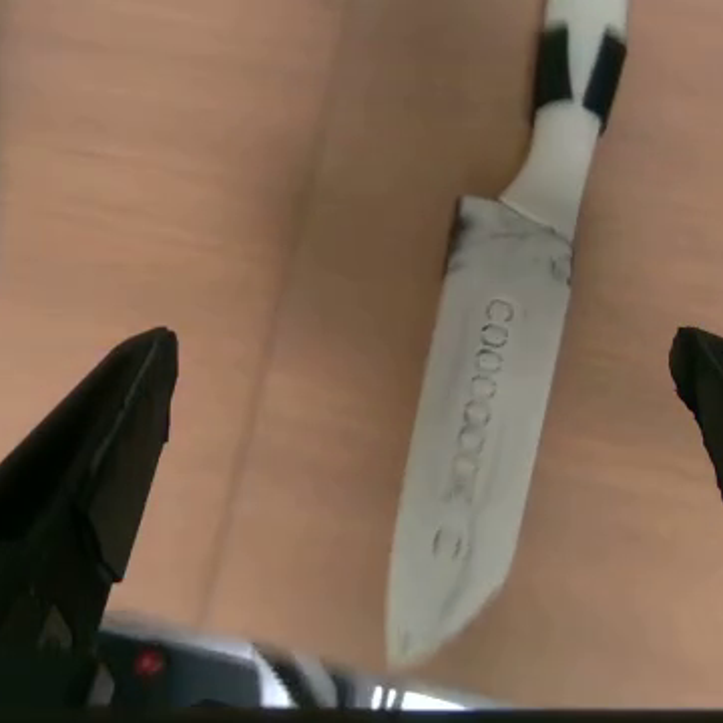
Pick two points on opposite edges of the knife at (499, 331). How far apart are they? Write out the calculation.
Physical span ≈ 4.6 cm
Edge pixels: (437, 319), (559, 344)
Span in the image = √((559 − 437)² + (344 − 319)²) = 125 px
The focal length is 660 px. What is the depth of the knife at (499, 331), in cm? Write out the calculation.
Distance = focal length × physical span / span in the image = 660 × 4.6 / 125 = 24.3 cm
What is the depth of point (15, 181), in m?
0.276
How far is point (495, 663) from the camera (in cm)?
24.0
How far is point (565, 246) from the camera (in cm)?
25.1
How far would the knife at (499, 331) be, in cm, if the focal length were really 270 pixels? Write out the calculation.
Distance = focal length × physical span / span in the image = 270 × 4.6 / 125 = 9.9 cm
